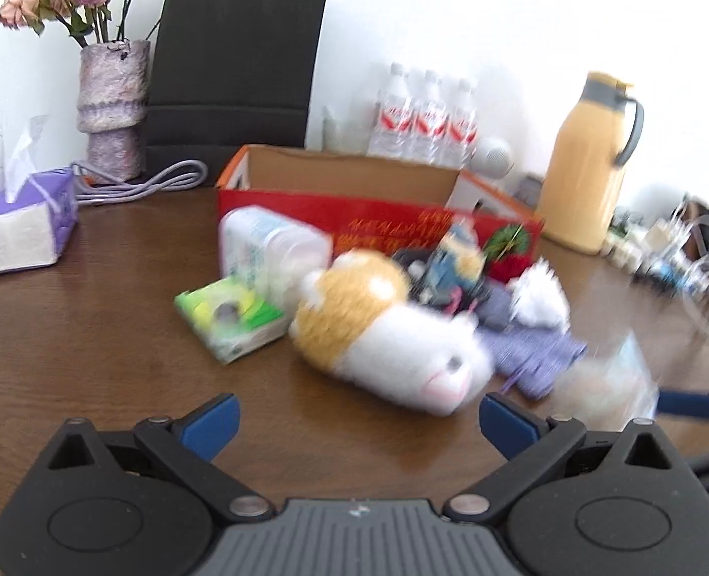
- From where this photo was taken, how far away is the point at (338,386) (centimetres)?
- 22.1 cm
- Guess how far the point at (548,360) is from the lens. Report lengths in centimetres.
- 24.9 cm
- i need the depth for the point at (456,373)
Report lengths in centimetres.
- 18.5 cm
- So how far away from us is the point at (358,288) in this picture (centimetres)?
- 20.9 cm
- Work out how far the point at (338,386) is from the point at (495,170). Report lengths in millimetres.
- 570 mm
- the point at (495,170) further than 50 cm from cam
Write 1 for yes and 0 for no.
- 1
